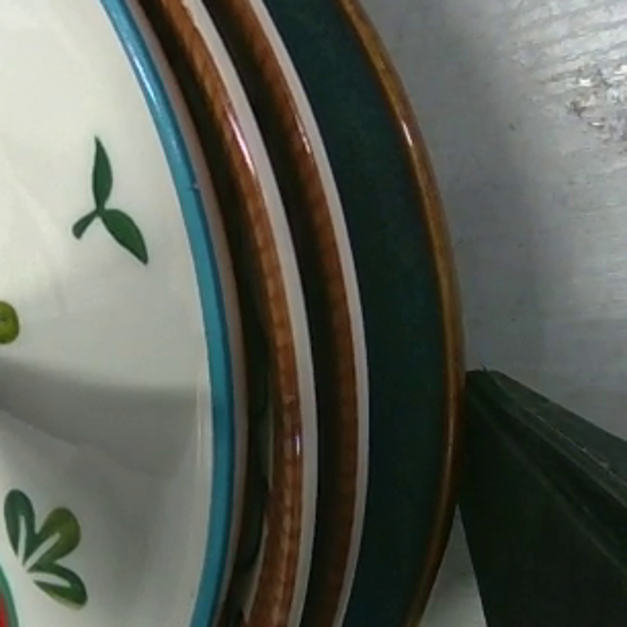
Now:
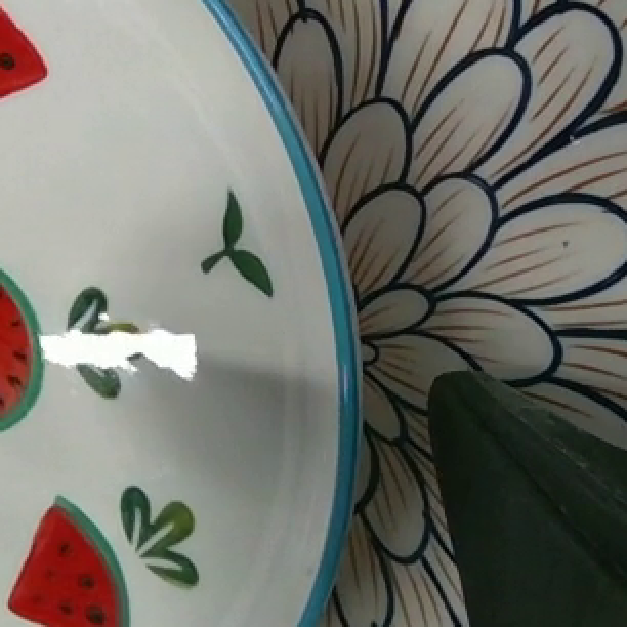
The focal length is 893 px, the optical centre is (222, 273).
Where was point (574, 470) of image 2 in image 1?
on the gripper
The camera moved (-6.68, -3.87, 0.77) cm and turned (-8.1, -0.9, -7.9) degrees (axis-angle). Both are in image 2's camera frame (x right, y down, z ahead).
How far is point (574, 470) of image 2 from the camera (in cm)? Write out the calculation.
Same point in image 1: it moves with the camera, so can't triangulate
Estimated depth ≈ 9.7 cm
